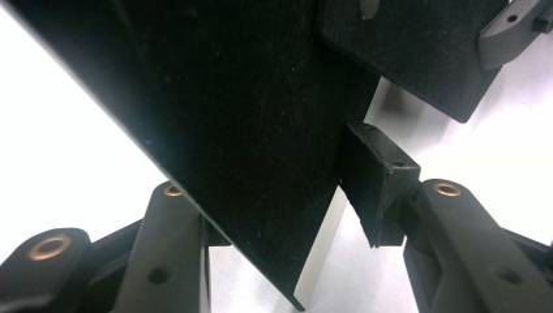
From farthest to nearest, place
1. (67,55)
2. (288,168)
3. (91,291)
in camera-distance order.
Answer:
(288,168) > (91,291) > (67,55)

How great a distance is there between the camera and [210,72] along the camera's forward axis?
0.051 metres

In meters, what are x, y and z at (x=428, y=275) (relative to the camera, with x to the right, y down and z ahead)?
(0.035, 0.027, 0.064)

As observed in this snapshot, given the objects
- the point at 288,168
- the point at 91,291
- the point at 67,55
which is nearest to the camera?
the point at 67,55

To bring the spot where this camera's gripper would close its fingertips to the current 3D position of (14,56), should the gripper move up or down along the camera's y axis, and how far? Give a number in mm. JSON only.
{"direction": "up", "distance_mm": 77}

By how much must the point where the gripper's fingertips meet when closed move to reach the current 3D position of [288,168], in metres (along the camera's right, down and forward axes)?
(-0.001, 0.008, -0.030)

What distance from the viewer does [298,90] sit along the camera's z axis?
7.0 centimetres

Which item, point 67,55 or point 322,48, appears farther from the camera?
point 322,48

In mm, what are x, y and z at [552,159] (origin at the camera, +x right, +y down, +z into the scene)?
(148, 2, 151)

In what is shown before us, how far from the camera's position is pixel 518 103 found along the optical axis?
0.172 metres

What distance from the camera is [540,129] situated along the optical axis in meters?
0.161

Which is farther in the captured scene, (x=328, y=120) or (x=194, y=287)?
(x=328, y=120)

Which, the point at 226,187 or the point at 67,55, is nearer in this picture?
the point at 67,55

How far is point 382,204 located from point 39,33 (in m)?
0.074

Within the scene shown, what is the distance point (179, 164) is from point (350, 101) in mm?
61

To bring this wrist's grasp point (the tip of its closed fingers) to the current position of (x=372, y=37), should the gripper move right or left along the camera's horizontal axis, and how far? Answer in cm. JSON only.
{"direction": "right", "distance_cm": 2.0}

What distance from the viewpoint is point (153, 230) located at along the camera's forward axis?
60 mm

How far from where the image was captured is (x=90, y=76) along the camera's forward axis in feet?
0.122

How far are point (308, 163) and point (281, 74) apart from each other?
3.0 centimetres

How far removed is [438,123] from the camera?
0.171m

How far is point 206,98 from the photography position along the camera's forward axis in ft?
0.170

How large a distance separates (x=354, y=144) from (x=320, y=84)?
0.024 metres

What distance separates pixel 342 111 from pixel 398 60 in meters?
0.022

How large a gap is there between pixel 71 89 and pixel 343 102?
0.691ft

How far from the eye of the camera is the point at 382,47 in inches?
3.04

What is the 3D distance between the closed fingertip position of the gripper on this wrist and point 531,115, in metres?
0.160

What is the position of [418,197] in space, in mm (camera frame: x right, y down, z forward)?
(37, 11, 74)
